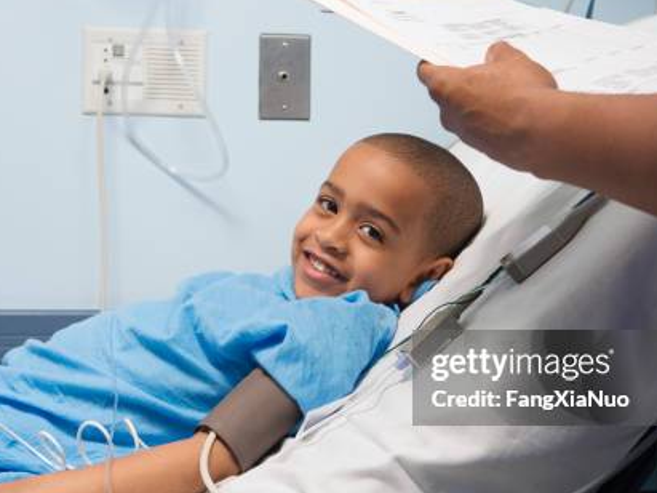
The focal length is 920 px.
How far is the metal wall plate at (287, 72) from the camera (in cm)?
163.7
